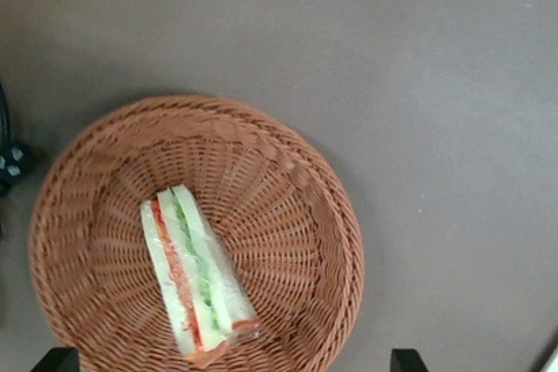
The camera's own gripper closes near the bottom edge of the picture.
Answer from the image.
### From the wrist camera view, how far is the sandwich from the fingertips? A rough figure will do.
24 centimeters

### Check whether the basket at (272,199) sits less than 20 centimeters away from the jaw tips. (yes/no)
No

